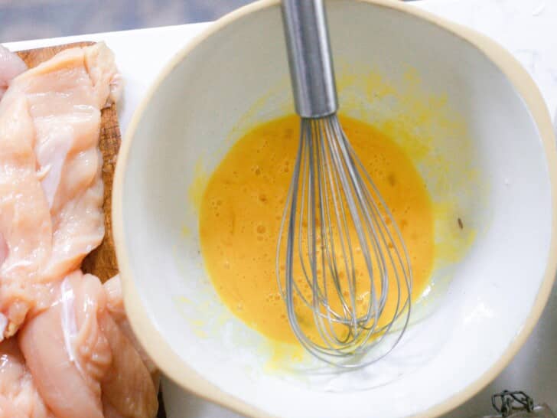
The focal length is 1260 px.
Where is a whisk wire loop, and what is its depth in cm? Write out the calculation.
Position in the image: (340, 253)
Opposite edges: (320, 119), (357, 366)
Span in the image = √((357 − 320)² + (366 − 119)²) = 250 px
Physical span ≈ 13.6 cm
Depth = focal length × physical span ÷ span in the image = 1260 × 13.6 ÷ 250 = 68.5 cm
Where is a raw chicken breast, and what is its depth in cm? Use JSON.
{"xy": [87, 362], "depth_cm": 65.6}
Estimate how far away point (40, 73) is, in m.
0.674
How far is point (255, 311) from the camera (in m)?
0.681
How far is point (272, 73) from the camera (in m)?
0.669
